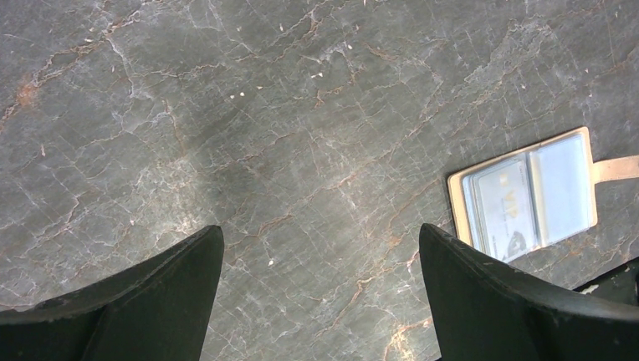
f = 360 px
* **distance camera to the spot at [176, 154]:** 26.1 cm
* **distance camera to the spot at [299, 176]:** 28.5 cm
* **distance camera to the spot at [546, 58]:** 32.3 cm
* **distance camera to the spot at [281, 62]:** 26.9 cm
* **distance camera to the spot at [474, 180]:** 31.4 cm
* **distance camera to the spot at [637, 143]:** 36.5 cm
